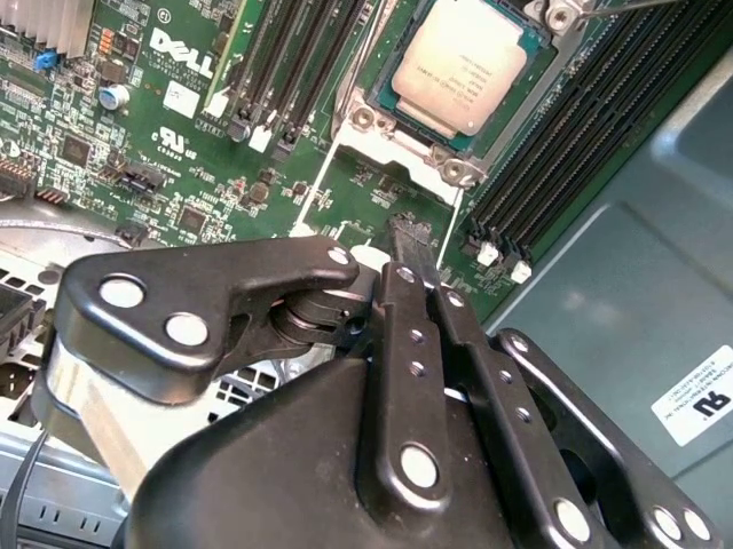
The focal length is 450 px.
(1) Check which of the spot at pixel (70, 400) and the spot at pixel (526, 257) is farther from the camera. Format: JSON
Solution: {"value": "spot at pixel (526, 257)"}
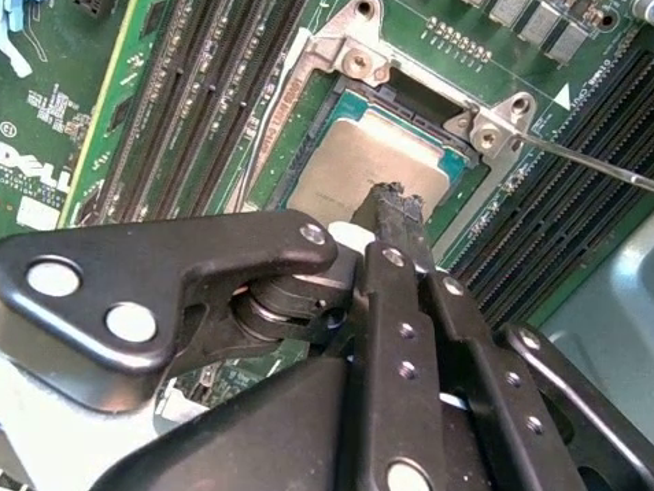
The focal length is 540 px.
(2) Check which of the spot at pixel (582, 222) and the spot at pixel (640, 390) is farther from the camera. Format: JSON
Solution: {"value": "spot at pixel (582, 222)"}
